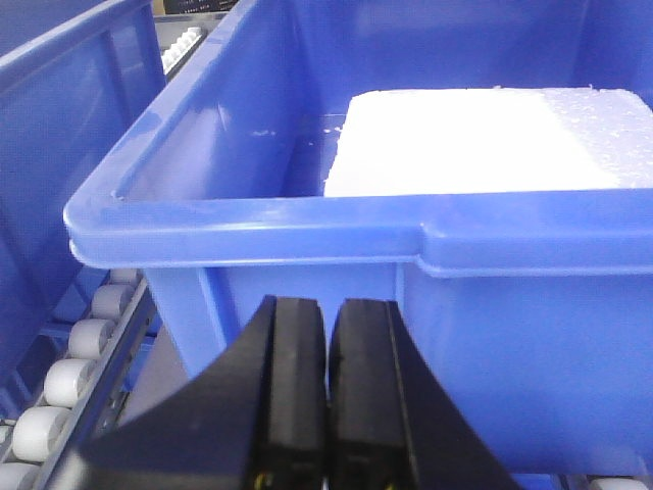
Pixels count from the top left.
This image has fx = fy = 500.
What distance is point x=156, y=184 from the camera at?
Approximately 19.9 cm.
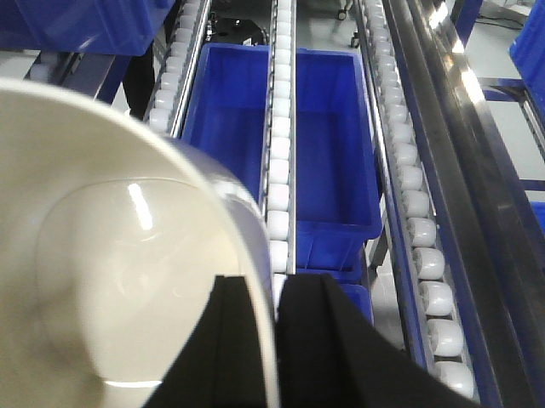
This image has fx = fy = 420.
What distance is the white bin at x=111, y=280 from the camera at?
Approximately 17.3 cm.
